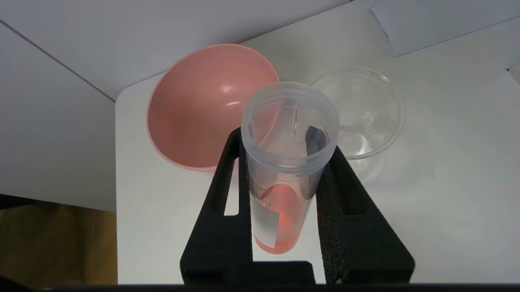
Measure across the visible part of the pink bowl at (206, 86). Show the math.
Real size ≈ 14.9 cm
Edges: (163, 157), (244, 46)
Size in the image = √((244 - 163)² + (157 - 46)²) = 137 px
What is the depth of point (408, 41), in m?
0.326
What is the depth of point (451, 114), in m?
0.285
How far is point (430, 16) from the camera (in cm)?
33.1
